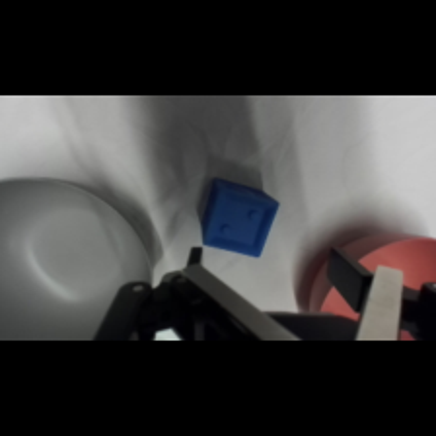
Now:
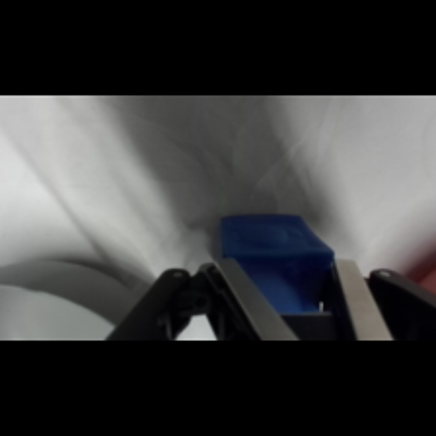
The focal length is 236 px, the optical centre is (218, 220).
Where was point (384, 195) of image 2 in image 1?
[314, 191]
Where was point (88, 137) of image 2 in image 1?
[131, 107]
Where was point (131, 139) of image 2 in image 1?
[160, 116]
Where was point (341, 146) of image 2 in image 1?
[292, 154]
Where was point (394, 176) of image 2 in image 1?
[321, 180]
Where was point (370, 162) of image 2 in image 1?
[308, 168]
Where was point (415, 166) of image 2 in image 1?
[333, 176]
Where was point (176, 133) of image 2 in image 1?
[191, 119]
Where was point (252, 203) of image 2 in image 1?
[231, 178]
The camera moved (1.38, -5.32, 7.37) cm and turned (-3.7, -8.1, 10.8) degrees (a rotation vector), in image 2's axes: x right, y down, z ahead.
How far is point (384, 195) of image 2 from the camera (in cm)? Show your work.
In image 1: (314, 191)
Lens distortion: small
Without the rotation = (314, 191) rotated by (3.7, 8.1, -10.8) degrees = (347, 150)
Disparity in y = 150 − 195 = -45 px
Pixels from centre = 150 − 220 = -70 px
Depth = (focal length × move down − pixels from centre × move ahead) / disparity = (236 × (-5.32) − (-70) × 7.37) / (-45) = (-1255.52 − (-515.9)) / (-45) = -739.62 / (-45) = 16.4 cm
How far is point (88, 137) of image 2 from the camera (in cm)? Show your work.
In image 1: (131, 107)
Lens distortion: small
Without the rotation = (131, 107) rotated by (3.7, 8.1, -10.8) degrees = (145, 109)
Disparity in x = 145 − 88 = 57 px
Pixels from centre = 145 − 218 = -73 px
Depth = (focal length × move right − pixels from centre × move ahead) / disparity = (236 × 1.38 − (-73) × 7.37) / 57 = (325.68 − (-538.01)) / 57 = 863.69 / 57 = 15.2 cm
